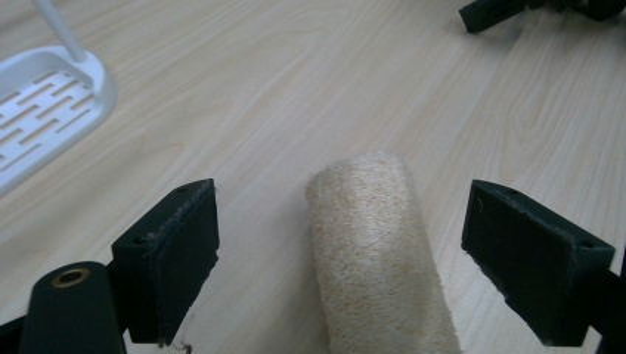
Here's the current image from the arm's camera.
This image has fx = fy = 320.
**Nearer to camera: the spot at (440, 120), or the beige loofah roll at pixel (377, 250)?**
beige loofah roll at pixel (377, 250)

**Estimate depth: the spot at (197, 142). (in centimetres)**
18.9

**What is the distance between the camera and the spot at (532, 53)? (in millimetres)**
253

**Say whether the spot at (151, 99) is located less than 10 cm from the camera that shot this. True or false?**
false

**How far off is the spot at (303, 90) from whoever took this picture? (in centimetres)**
21.6

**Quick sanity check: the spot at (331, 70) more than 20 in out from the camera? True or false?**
false

